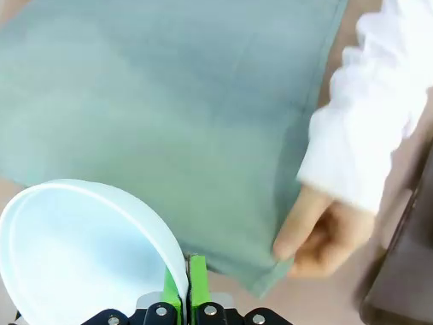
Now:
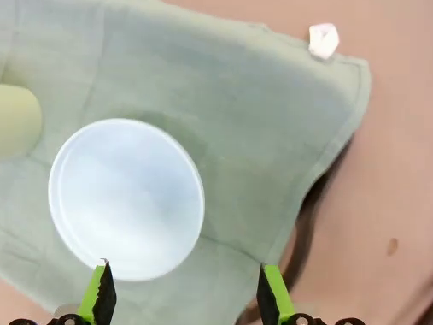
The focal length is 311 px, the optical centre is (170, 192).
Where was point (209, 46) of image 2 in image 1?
[234, 35]
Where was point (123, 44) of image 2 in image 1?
[177, 38]
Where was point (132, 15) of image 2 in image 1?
[182, 19]
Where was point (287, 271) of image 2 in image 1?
hidden
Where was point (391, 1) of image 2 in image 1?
out of view
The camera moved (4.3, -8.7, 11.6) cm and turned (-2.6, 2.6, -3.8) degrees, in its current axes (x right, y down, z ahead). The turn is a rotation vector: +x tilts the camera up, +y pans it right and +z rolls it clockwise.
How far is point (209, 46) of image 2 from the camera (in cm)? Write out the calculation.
In image 1: (234, 35)
Lens distortion: too large to triangulate
Estimated depth ≈ 20.2 cm
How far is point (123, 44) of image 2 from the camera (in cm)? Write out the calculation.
In image 1: (177, 38)
Lens distortion: too large to triangulate
Estimated depth ≈ 22.8 cm
